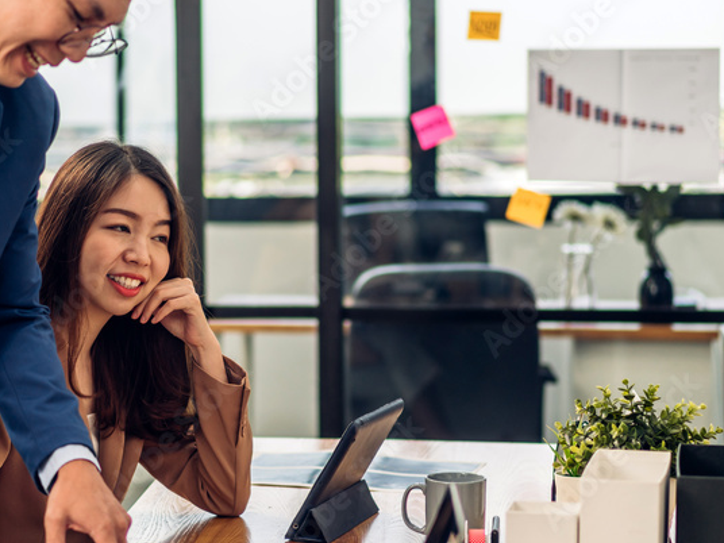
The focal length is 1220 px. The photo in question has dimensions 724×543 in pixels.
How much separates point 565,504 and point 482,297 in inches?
93.4

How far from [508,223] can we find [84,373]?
2.12m

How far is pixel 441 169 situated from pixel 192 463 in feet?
6.86

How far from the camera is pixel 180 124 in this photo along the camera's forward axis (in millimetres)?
3867

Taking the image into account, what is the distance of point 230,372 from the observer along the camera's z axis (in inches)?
81.1

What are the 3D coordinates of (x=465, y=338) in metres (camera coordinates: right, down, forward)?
(0.32, 0.21, 3.81)

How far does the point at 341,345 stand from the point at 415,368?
25cm

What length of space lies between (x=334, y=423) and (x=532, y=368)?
694 mm

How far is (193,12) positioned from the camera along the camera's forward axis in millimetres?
3815

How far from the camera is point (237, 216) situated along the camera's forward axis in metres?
3.93

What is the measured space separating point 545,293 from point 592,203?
32cm

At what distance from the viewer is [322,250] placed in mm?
3911

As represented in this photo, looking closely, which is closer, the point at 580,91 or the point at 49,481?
the point at 49,481

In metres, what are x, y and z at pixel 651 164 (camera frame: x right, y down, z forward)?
(0.89, -0.33, 3.89)

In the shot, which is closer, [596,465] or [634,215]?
[596,465]

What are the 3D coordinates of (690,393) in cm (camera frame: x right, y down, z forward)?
(103, 39, 399)

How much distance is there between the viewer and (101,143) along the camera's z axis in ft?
7.00

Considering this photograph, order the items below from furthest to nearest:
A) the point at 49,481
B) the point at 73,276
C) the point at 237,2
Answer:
the point at 237,2, the point at 73,276, the point at 49,481

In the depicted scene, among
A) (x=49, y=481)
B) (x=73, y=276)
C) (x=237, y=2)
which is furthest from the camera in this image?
(x=237, y=2)

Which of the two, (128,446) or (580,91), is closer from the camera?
(128,446)

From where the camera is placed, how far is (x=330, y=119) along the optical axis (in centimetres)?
387

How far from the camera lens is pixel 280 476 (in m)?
2.22

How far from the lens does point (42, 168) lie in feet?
5.51
